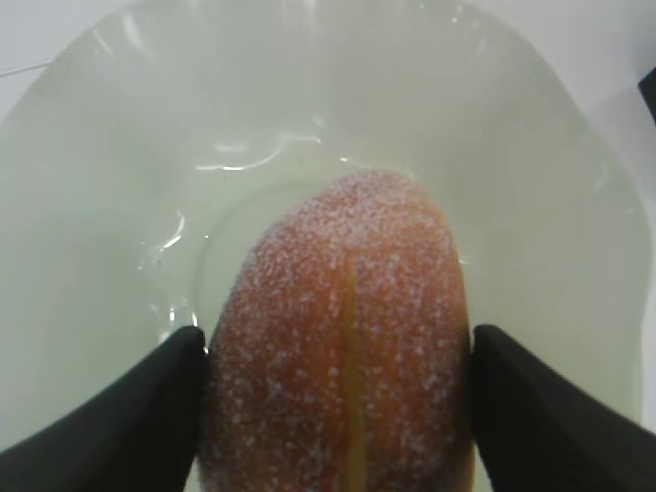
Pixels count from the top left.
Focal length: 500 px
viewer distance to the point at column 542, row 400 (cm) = 9
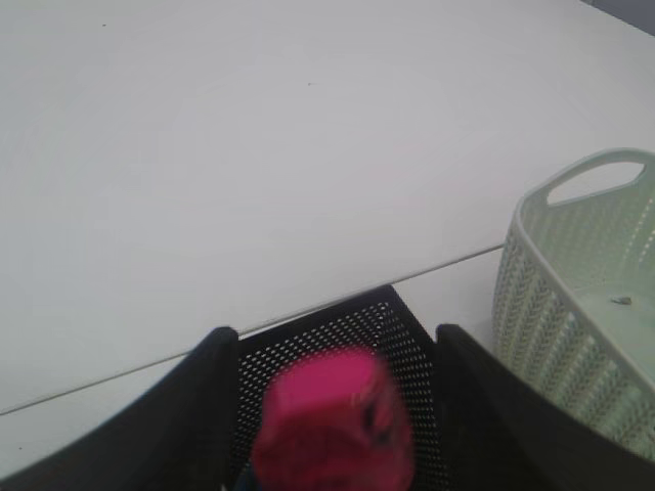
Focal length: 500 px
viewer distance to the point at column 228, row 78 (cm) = 50
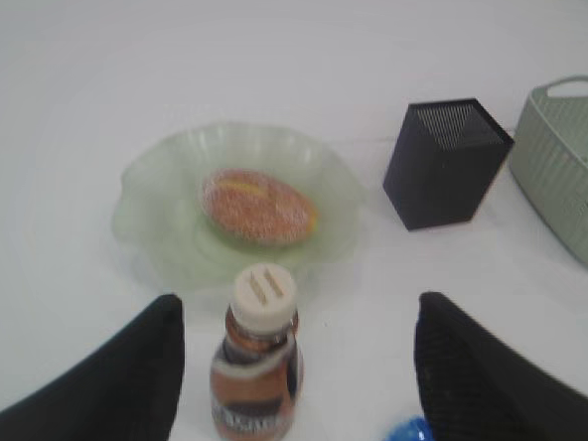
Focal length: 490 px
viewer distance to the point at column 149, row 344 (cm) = 9
